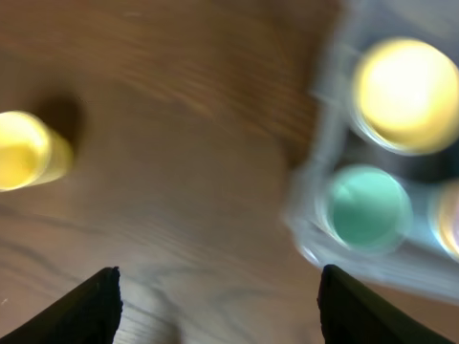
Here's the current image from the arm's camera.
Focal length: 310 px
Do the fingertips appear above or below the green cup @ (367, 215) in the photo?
Below.
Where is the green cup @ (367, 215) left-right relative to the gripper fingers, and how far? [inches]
Right by 5.6 in.
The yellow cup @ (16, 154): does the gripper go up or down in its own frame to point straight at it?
Down.
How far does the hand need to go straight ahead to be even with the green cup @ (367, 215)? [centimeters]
About 16.9 cm.
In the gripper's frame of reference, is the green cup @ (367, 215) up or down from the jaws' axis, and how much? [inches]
Down by 3.5 in.
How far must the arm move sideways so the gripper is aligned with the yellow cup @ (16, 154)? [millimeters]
Left by 229 mm.
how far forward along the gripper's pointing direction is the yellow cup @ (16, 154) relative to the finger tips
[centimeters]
About 26.0 cm.
